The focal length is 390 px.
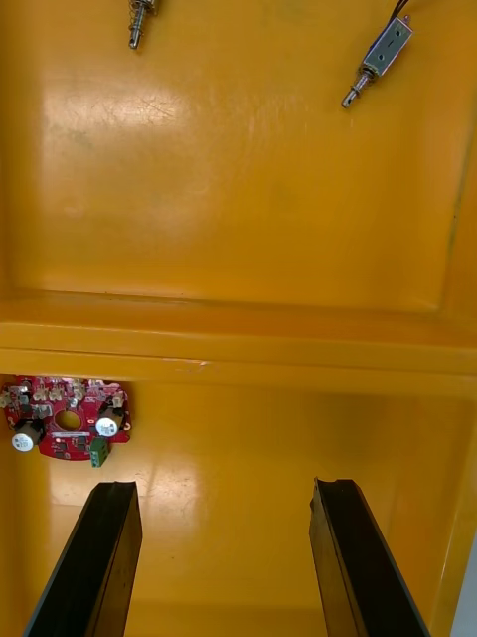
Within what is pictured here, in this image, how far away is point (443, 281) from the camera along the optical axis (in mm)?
268

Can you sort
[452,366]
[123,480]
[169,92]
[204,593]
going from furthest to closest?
[204,593] → [123,480] → [169,92] → [452,366]

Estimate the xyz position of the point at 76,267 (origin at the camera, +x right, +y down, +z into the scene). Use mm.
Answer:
(-105, -28, 267)

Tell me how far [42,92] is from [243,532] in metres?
0.350

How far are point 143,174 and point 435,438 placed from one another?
259 millimetres

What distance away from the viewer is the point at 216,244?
0.263 m

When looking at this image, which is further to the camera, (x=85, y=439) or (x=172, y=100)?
(x=85, y=439)

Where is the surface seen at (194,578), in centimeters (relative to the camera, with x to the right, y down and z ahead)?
(-2.9, 22.7, 32.6)

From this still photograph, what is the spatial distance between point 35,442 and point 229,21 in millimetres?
303

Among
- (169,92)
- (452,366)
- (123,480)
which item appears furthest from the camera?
(123,480)

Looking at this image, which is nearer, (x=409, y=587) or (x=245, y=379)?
(x=245, y=379)

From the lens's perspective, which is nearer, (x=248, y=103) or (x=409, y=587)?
(x=248, y=103)

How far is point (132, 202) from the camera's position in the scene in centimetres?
25.7

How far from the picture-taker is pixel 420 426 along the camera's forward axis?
0.276 m

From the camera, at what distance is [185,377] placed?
8.51 inches

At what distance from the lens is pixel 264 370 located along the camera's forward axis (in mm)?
215

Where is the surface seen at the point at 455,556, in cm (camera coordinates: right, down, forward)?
(14.2, 15.5, 24.1)

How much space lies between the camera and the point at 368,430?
0.962ft

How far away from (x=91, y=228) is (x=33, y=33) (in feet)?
0.391

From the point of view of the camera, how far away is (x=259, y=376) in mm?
216

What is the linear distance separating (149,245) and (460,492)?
247 mm

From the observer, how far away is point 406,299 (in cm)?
27.1

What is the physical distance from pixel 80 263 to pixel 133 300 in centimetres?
4.4
